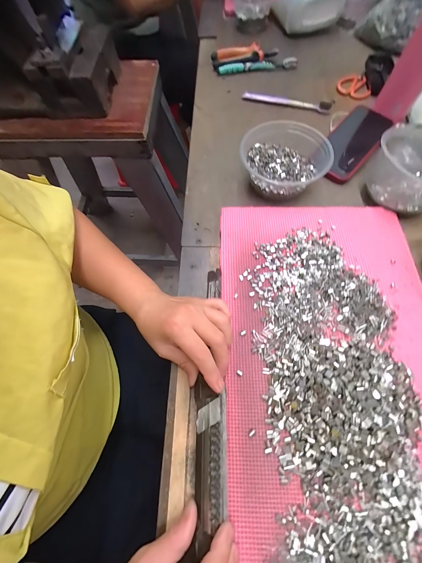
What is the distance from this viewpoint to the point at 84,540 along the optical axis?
0.355 meters

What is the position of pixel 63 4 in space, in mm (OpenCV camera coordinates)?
(-300, -561, 456)

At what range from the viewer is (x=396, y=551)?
200 millimetres

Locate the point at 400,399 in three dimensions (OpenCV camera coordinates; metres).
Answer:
(0.200, 0.125, 0.238)

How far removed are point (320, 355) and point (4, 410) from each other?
11.58 inches

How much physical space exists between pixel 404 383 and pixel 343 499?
0.136 metres

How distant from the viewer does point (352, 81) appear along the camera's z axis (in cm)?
49.6

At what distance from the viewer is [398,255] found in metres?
0.318

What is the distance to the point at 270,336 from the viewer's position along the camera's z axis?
278 millimetres

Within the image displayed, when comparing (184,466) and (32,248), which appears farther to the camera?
(184,466)

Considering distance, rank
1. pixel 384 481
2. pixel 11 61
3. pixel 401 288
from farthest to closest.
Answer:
pixel 11 61
pixel 401 288
pixel 384 481

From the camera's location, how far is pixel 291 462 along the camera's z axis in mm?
228

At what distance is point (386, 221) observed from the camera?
1.123 feet

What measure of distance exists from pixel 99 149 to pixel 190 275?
0.451 meters

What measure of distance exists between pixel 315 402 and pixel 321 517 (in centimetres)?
9.8

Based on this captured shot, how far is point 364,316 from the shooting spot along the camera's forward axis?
0.279 meters

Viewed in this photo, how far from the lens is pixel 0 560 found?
0.471ft

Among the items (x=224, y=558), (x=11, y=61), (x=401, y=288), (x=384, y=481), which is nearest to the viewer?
(x=224, y=558)

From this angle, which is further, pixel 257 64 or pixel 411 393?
pixel 257 64

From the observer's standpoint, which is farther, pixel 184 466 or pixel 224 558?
pixel 184 466

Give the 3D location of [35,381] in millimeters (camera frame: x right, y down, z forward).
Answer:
(-140, 80, 180)

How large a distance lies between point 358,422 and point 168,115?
895mm

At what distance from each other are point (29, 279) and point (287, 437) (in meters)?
0.295
